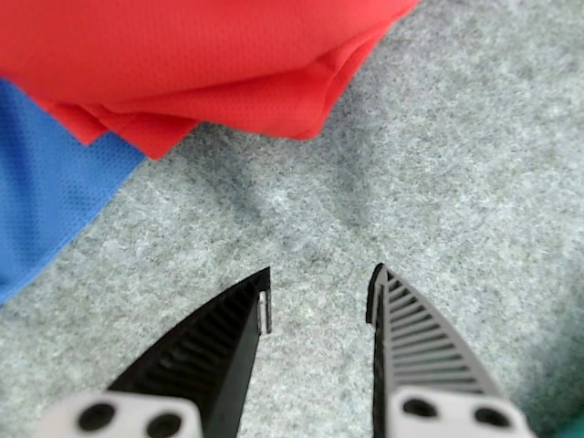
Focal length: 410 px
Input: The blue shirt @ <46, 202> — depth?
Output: 11.9 cm
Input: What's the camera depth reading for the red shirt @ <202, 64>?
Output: 7.7 cm
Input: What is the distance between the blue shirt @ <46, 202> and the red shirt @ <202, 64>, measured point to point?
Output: 7.1 cm
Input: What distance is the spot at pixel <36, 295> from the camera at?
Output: 13.1 cm
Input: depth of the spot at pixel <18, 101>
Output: 11.0 cm
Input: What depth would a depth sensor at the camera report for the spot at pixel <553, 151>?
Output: 13.1 cm
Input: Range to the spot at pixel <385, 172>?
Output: 12.8 cm
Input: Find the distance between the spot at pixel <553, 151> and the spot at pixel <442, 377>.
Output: 8.9 cm
